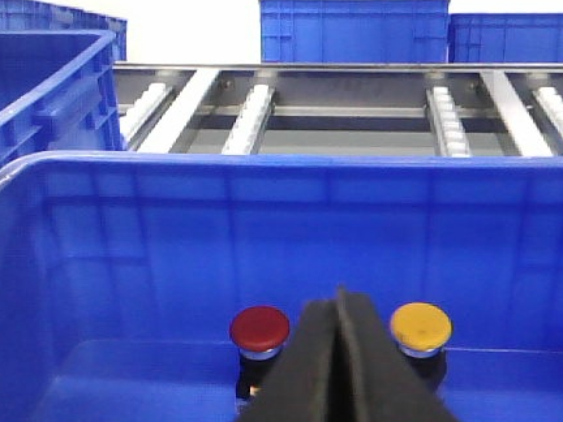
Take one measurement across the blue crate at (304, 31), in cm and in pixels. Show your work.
Physical size ≈ 42.7 cm
Edges: (261, 30), (446, 30)
Size in the image = 446 - 261 = 185 px
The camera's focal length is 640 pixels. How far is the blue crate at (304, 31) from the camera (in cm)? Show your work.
Depth = focal length · physical size / size in the image = 640 · 42.7 / 185 = 147.7 cm
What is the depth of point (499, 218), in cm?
44.3
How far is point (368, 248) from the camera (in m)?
0.458
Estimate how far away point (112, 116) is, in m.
0.745
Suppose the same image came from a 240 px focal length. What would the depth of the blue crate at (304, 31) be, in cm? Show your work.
Depth = focal length · physical size / size in the image = 240 · 42.7 / 185 = 55.4 cm
